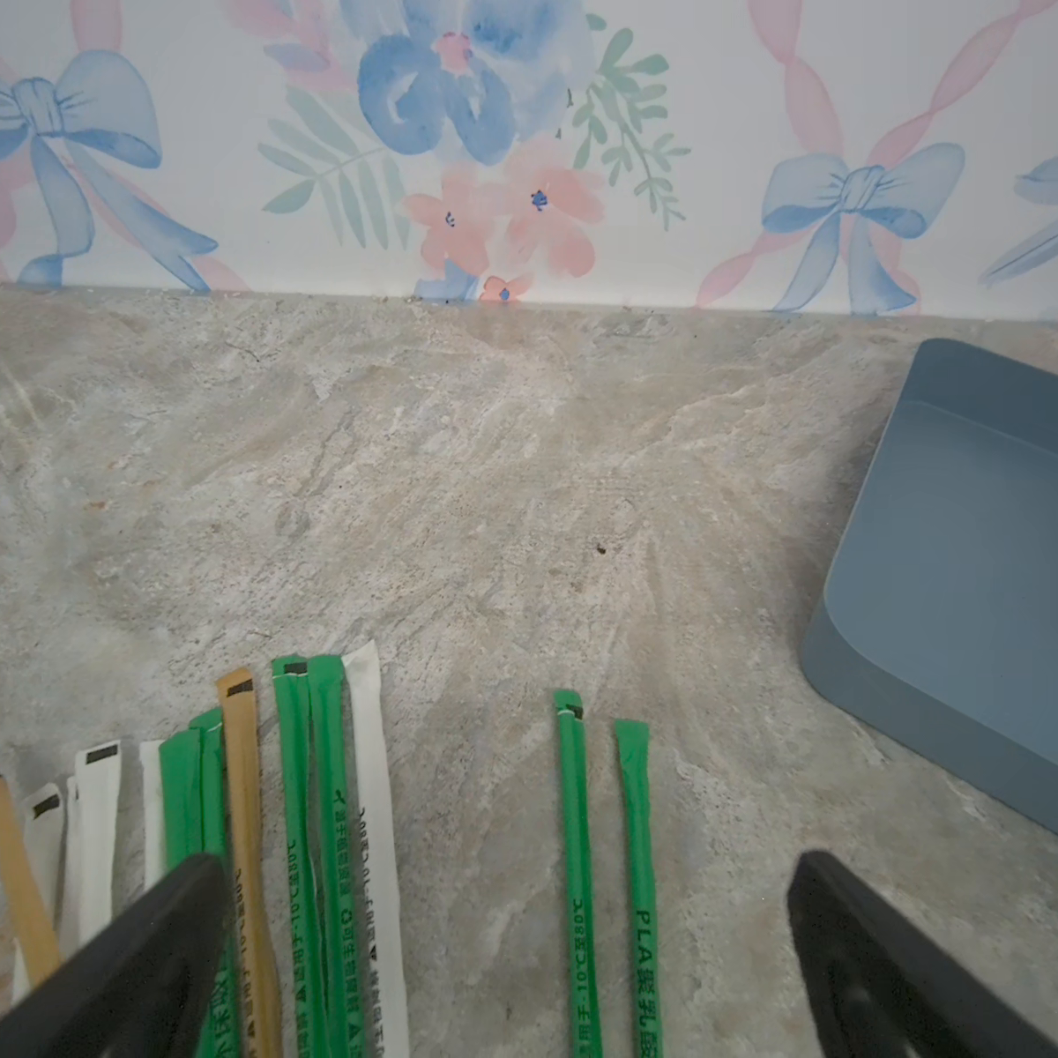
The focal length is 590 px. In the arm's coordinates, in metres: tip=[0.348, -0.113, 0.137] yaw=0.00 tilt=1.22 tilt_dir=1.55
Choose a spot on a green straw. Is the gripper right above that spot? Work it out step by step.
Green straw: at (568, 707)
Spot straight below the gripper: (491, 995)
Gap right in the image ≈ 0.029 m
Gap up in the image ≈ 0.090 m
Image right, in the arm's axes = (cos(yaw), sin(yaw)) = (cos(0.00), sin(0.00)) = (1.000, 0.000)
Image up, in the arm's axes = (-sin(yaw), cos(yaw)) = (0.000, 1.000)
Move = gap right × image right + gap up × image up = 0.029 × (1.000, 0.000) + 0.090 × (0.000, 1.000) = (0.029, 0.090) m
New position = tip + move = (0.348, -0.113) + (0.029, 0.090) = (0.377, -0.023) m
Distance to move = √(0.029² + 0.090²) = 0.095 m
Lined up (within 0.02 m)? 0.095 ≥ 0.02, so no
